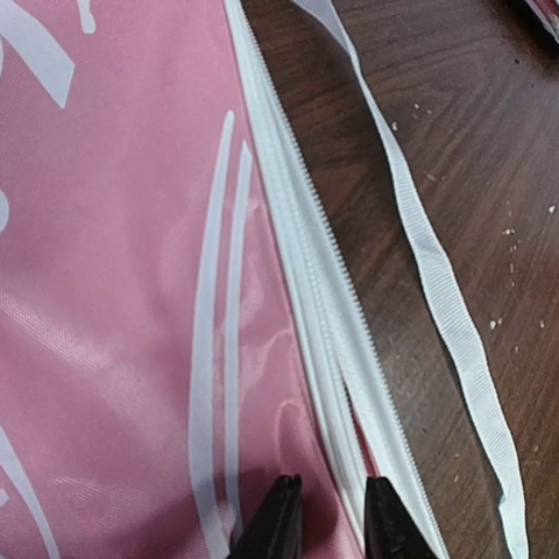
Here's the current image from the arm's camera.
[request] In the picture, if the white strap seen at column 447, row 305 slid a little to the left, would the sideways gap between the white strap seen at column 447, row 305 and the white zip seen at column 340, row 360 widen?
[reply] no
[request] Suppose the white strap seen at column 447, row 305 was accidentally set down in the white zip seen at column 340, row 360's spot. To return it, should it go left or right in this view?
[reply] right
